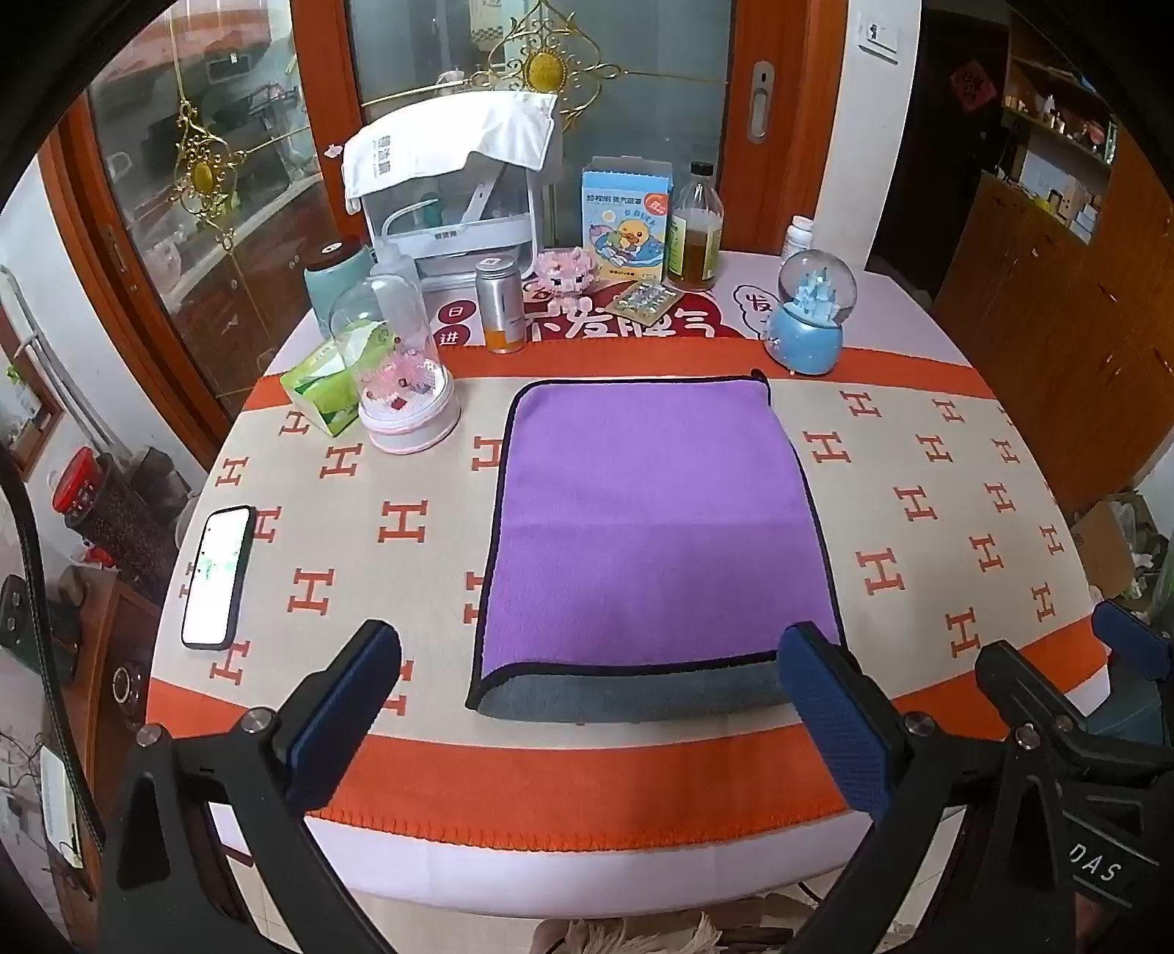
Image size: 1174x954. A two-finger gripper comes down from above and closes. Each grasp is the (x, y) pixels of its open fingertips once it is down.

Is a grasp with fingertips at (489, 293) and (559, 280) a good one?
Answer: No

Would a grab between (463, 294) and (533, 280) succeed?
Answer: Yes

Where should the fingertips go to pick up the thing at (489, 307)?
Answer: [[468, 294], [530, 283]]

